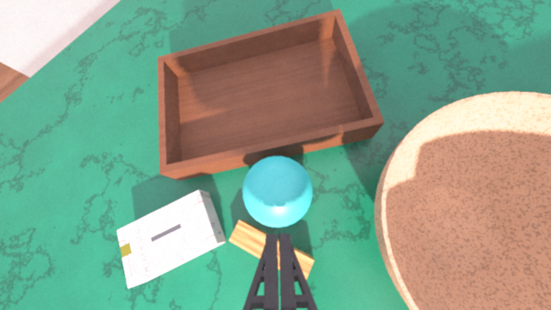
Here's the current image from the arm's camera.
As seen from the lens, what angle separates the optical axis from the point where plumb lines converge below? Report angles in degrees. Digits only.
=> 19
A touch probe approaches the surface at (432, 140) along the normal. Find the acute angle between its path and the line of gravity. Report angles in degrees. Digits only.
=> 60
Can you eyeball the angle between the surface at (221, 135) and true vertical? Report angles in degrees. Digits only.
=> 90
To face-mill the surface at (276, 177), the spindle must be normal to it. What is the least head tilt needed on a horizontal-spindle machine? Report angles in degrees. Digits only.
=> 78
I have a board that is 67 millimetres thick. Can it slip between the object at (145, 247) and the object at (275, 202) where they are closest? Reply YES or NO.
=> NO
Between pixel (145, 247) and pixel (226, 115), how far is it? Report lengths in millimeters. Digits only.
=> 141
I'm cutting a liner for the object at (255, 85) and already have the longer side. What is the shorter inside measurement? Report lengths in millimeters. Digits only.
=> 117
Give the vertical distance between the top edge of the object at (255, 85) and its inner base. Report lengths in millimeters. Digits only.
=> 27
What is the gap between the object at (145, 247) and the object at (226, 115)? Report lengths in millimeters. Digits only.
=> 19
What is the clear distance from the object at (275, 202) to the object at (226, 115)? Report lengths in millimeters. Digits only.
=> 7
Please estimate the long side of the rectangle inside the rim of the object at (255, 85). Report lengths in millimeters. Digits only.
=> 183
